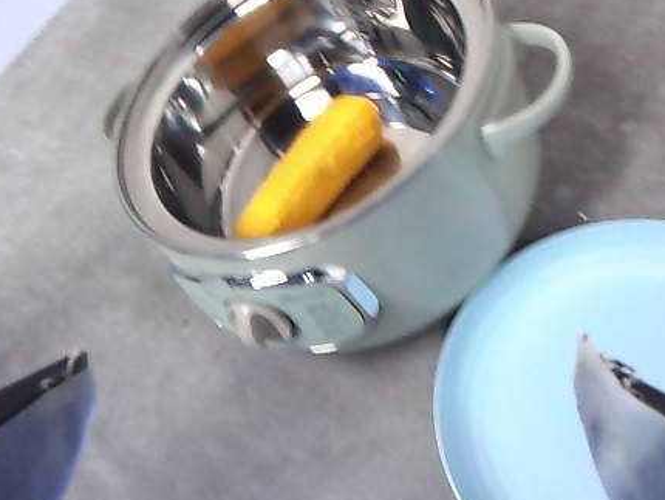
Prompt: I'd like the distance from the camera to the spot at pixel column 107, row 28.
1: 3 in 2: 31 in 3: 6 in 4: 14 in
Response: 2

Prompt: Estimate depth: the corn at column 310, row 166.
1: 17 in 2: 12 in
Response: 1

Prompt: Does the spot at pixel column 306, row 393 or the spot at pixel column 619, row 327 sit farther from the camera?
1: the spot at pixel column 306, row 393 2: the spot at pixel column 619, row 327
Response: 1

Prompt: Compute the depth of the spot at pixel column 242, row 443 in camera coordinates.
1: 18 in 2: 31 in 3: 6 in 4: 10 in
Response: 1

Prompt: What's the depth to the spot at pixel column 552, row 101?
1: 6 in 2: 13 in
Response: 2

Prompt: Who's farther from the camera here, the spot at pixel column 467, row 231 or the spot at pixel column 132, row 468?
1: the spot at pixel column 467, row 231 2: the spot at pixel column 132, row 468
Response: 2

